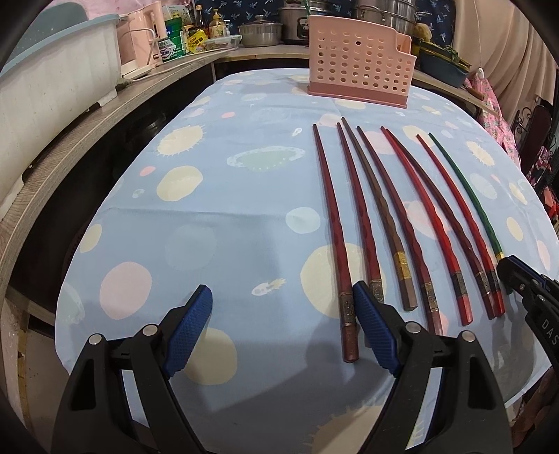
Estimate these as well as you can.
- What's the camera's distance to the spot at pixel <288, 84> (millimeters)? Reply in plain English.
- From the lens, the spot at pixel <288, 84> is about 347mm away.
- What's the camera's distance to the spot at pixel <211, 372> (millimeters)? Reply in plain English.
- From the lens, the spot at pixel <211, 372> is about 90mm away.
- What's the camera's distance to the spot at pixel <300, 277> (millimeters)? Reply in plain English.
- From the lens, the spot at pixel <300, 277> is about 125mm away.
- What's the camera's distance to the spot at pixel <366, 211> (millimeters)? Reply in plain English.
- From the lens, the spot at pixel <366, 211> is about 151mm away.
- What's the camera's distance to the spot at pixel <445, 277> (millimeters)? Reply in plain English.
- From the lens, the spot at pixel <445, 277> is about 115mm away.
